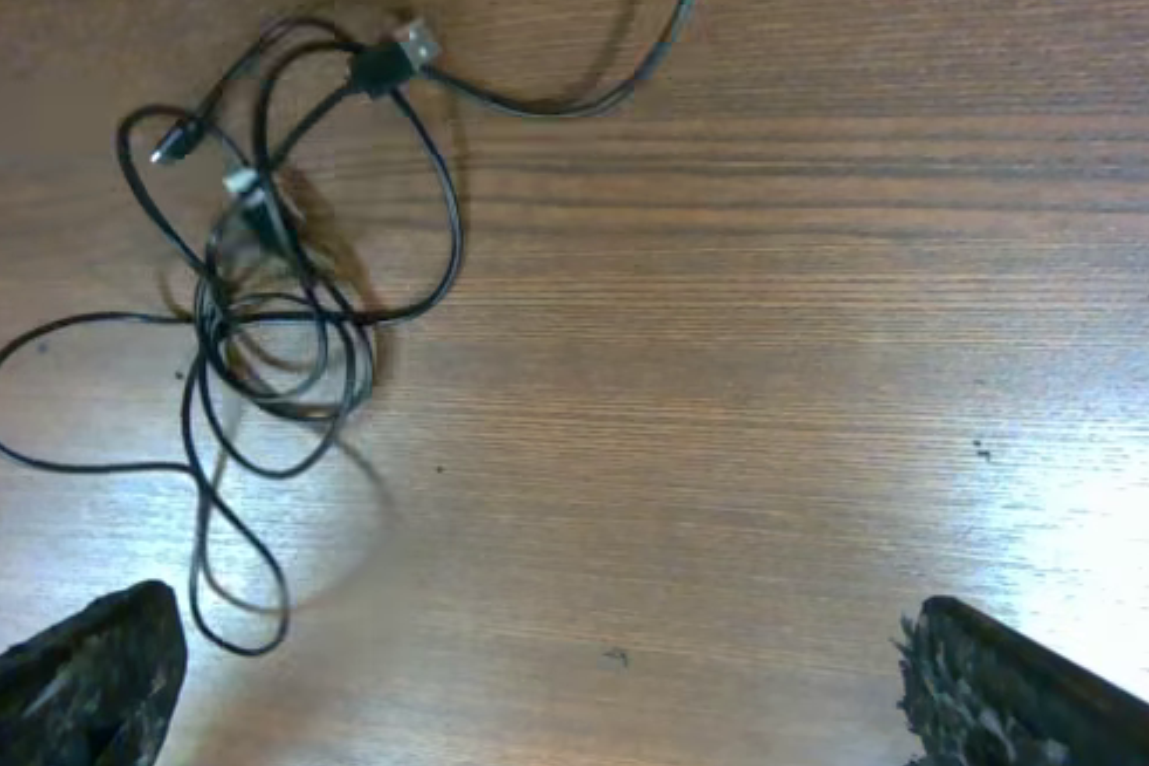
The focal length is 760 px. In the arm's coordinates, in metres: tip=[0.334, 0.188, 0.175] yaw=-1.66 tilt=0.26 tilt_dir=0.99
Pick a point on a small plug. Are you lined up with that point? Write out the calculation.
Small plug: at (389, 62)
Spot straight below the gripper: (675, 296)
Error right in the picture ≈ -0.098 m
Error up in the picture ≈ 0.077 m
Picture right, in the arm's axes = (cos(yaw), sin(yaw)) = (cos(-1.66), sin(-1.66)) = (-0.089, -0.996)
Picture up, in the arm's axes = (-sin(yaw), cos(yaw)) = (0.996, -0.089)
Move = error right * picture right + error up * picture up = -0.098 * (-0.089, -0.996) + 0.077 * (0.996, -0.089) = (0.085, 0.091) m
Target = tip + move = (0.334, 0.188) + (0.085, 0.091) = (0.419, 0.279) m
Distance to move = sqrt(0.085^2 + 0.091^2) = 0.125 m
Lined up (within 0.02 m)? 0.125 >= 0.02, so no
